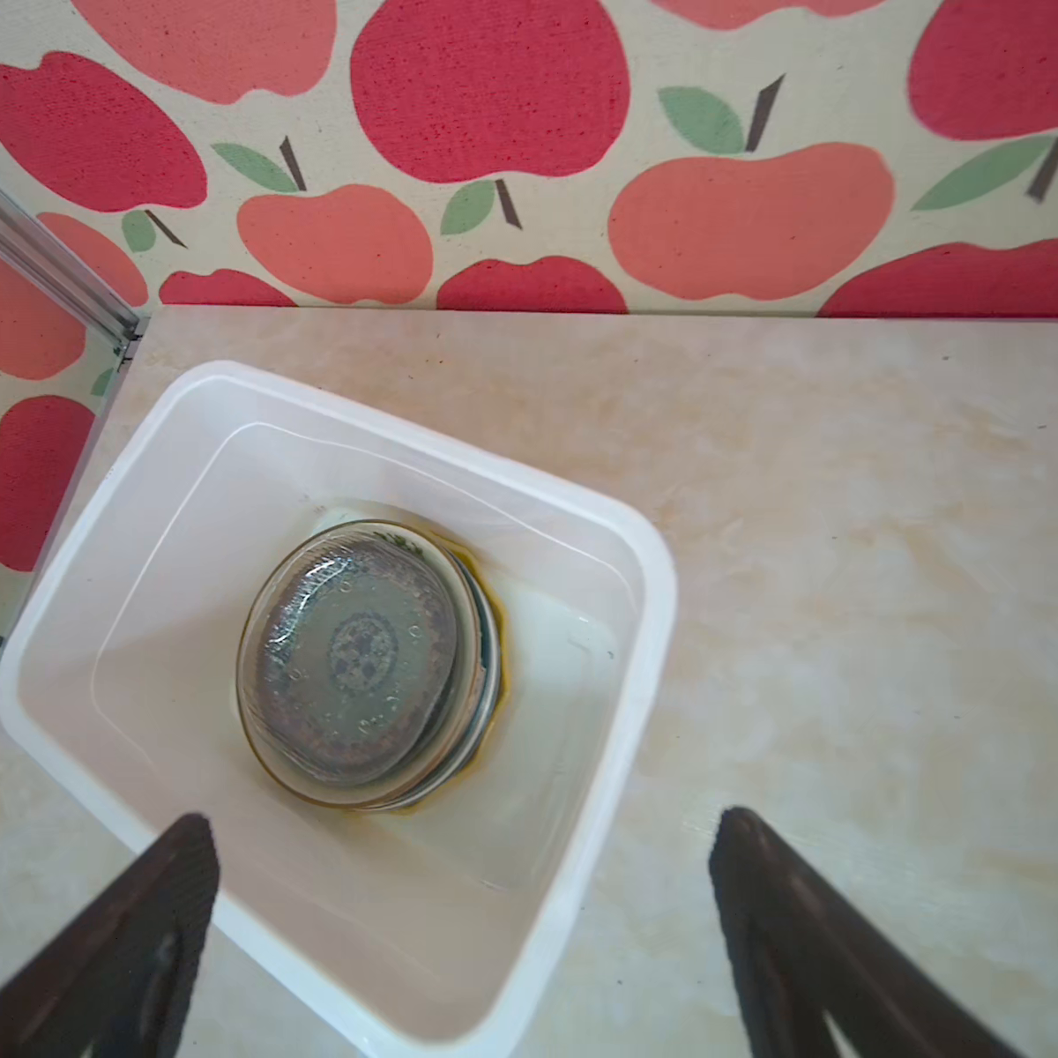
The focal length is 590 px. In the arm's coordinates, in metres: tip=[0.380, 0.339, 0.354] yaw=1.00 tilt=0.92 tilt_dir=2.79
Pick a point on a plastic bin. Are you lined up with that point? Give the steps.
Plastic bin: pixel (148, 587)
Spot straight below the gripper: (595, 800)
Gap right in the image: about -0.277 m
Gap up in the image: about 0.125 m
Image right, in the arm's axes = (cos(yaw), sin(yaw)) = (cos(1.00), sin(1.00)) = (0.540, 0.841)
Image up, in the arm's axes = (-sin(yaw), cos(yaw)) = (-0.841, 0.540)
Move = gap right * image right + gap up * image up = -0.277 * (0.540, 0.841) + 0.125 * (-0.841, 0.540) = (-0.255, -0.165) m
Target = tip + move = (0.380, 0.339) + (-0.255, -0.165) = (0.125, 0.174) m
Distance to move = sqrt((-0.255)^2 + (-0.165)^2) = 0.304 m
Lined up (within 0.02 m)? 0.304 >= 0.02, so no
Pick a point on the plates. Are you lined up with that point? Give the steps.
Plates: pixel (364, 659)
Spot straight below the gripper: (595, 800)
Gap right in the image: about -0.151 m
Gap up in the image: about 0.086 m
Image right, in the arm's axes = (cos(yaw), sin(yaw)) = (cos(1.00), sin(1.00)) = (0.540, 0.841)
Image up, in the arm's axes = (-sin(yaw), cos(yaw)) = (-0.841, 0.540)
Move = gap right * image right + gap up * image up = -0.151 * (0.540, 0.841) + 0.086 * (-0.841, 0.540) = (-0.154, -0.081) m
Target = tip + move = (0.380, 0.339) + (-0.154, -0.081) = (0.226, 0.258) m
Distance to move = sqrt((-0.154)^2 + (-0.081)^2) = 0.174 m
Lined up (within 0.02 m)? 0.174 >= 0.02, so no
